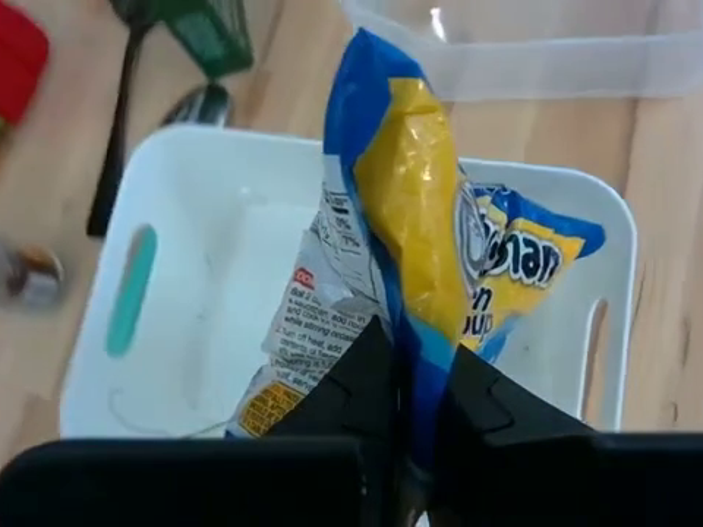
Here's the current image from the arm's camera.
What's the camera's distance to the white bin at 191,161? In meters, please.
0.21
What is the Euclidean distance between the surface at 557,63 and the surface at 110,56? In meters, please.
0.28
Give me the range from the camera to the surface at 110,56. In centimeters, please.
31
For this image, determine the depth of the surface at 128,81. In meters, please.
0.30
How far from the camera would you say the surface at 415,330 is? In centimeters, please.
8
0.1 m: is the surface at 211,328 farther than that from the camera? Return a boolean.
True
